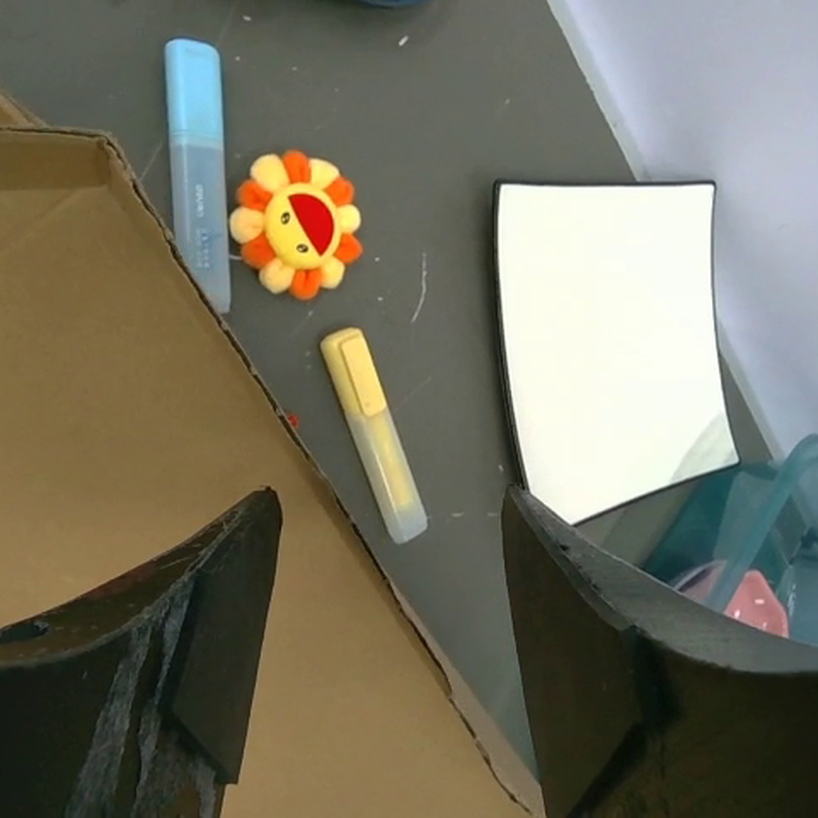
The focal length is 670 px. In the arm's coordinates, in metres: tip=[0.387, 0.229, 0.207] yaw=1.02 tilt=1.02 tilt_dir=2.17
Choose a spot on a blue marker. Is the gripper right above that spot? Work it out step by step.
Blue marker: pixel (193, 67)
Where the gripper would land: (166, 465)
Gap right in the image ≈ 0.002 m
Gap up in the image ≈ 0.174 m
Image right, in the arm's axes = (cos(yaw), sin(yaw)) = (cos(1.02), sin(1.02)) = (0.523, 0.852)
Image up, in the arm's axes = (-sin(yaw), cos(yaw)) = (-0.852, 0.523)
Move = gap right × image right + gap up × image up = 0.002 × (0.523, 0.852) + 0.174 × (-0.852, 0.523) = (-0.147, 0.093) m
New position = tip + move = (0.387, 0.229) + (-0.147, 0.093) = (0.240, 0.322) m
Length of the move = √((-0.147)² + 0.093²) = 0.174 m
Lined up (within 0.02 m)? 0.174 ≥ 0.02, so no
